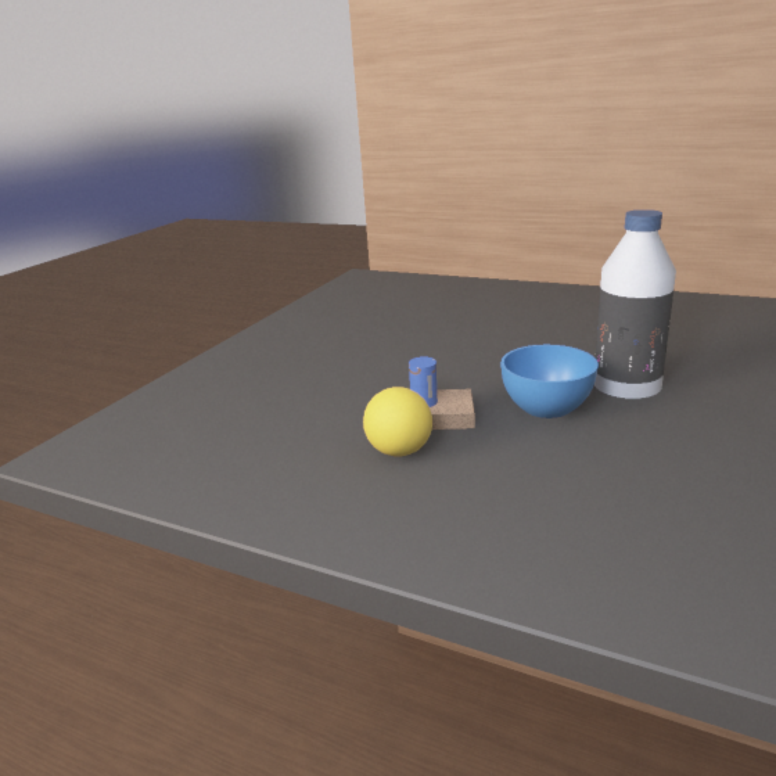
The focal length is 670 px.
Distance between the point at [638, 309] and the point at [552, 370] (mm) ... 97
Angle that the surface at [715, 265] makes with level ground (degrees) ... 90
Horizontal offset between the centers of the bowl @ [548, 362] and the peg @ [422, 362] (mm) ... 113
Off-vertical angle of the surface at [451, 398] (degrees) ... 90
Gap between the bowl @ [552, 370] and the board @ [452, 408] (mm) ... 31
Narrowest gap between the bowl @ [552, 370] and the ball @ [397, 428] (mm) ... 82
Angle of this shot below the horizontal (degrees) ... 25
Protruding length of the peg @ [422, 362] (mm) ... 39
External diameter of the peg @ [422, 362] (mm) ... 24
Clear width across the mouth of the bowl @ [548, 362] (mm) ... 79
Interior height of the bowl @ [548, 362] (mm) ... 42
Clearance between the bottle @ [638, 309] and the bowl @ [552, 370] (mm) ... 20
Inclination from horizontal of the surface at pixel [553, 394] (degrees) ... 81
